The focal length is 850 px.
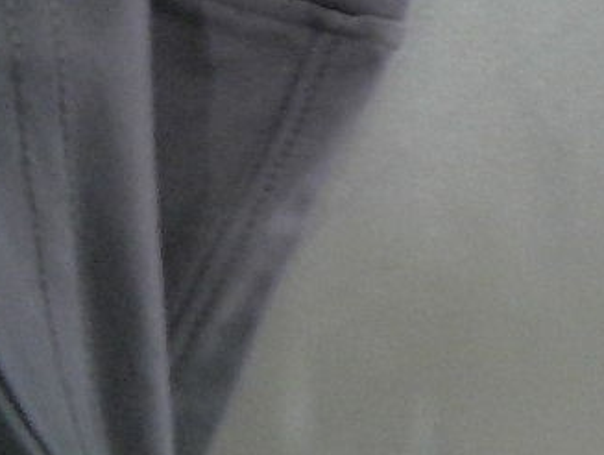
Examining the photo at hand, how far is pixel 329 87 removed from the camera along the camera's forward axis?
0.15 m

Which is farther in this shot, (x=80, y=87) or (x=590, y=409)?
(x=590, y=409)

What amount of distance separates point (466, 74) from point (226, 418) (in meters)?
0.08

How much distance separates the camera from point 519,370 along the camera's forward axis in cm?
16.6

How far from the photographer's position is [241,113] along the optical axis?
0.489 feet

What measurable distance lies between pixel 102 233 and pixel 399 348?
58 millimetres

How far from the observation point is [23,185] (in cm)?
14.4

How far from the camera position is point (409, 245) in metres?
0.16

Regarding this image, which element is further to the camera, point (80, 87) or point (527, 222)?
point (527, 222)

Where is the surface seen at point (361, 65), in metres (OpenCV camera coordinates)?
(0.010, -0.029, 0.149)

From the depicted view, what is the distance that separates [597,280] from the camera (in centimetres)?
16.7

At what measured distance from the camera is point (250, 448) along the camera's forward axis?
15.9cm

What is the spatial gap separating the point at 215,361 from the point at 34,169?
4.5 centimetres

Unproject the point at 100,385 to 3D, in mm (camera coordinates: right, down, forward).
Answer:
(-34, 26, 150)

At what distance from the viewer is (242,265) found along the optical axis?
0.496ft

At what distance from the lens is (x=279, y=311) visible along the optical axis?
157mm

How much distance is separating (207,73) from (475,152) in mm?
52

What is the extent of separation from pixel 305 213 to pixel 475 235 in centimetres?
3.4

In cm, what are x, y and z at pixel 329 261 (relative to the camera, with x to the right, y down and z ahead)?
(0.5, 0.6, 15.7)

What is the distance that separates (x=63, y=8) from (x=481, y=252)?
0.283ft
